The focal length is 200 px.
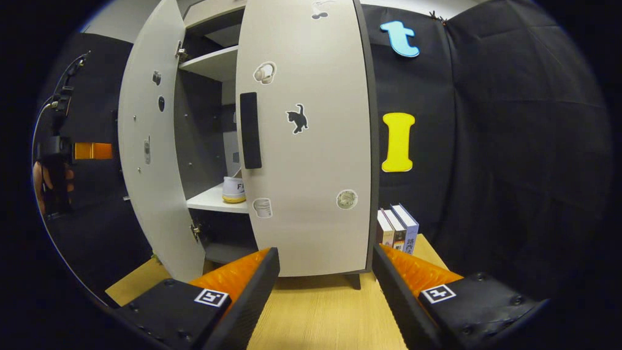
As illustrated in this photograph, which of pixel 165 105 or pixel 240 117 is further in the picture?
pixel 165 105

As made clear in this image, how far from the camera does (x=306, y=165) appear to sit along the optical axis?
0.394 m

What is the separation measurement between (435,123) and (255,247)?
3.338 feet

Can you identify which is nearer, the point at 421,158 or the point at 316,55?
the point at 316,55

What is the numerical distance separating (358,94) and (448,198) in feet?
3.185

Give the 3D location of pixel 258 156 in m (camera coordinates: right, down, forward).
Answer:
(-0.098, -0.038, 0.354)

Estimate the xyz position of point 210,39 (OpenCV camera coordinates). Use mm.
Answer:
(-396, -566, 494)

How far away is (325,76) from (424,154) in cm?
76.7

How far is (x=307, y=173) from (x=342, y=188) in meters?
0.080

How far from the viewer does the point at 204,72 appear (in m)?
0.497

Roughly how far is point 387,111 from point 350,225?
26.23 inches

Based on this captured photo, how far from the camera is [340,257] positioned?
1.502 ft

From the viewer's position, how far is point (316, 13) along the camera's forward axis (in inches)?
11.85

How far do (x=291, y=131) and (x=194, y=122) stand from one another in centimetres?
38.7

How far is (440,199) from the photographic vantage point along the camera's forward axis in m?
0.942

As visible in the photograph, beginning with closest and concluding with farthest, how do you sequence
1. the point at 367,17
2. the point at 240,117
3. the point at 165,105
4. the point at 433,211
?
the point at 240,117 < the point at 165,105 < the point at 367,17 < the point at 433,211

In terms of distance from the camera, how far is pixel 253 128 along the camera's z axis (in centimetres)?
33.7

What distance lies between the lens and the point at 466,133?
0.750 m

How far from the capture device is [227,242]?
23.86 inches

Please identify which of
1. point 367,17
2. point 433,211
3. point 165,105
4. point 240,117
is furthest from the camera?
point 433,211

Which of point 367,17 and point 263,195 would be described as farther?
point 367,17

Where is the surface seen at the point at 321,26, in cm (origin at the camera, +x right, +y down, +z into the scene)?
(1.7, -36.9, 31.2)

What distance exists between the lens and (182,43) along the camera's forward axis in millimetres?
365
